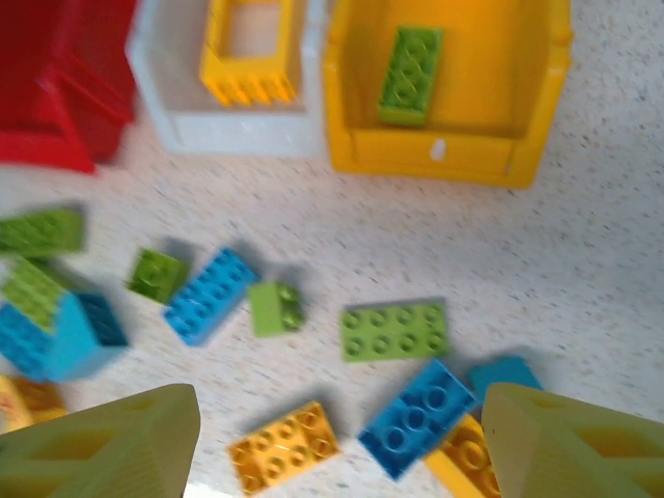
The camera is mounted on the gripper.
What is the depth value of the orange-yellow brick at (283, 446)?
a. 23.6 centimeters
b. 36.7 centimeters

a

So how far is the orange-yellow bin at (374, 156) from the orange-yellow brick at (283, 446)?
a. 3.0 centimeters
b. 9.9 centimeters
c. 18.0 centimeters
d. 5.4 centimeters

c

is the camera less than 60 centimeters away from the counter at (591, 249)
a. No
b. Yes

b

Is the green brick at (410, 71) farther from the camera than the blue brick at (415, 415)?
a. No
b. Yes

b

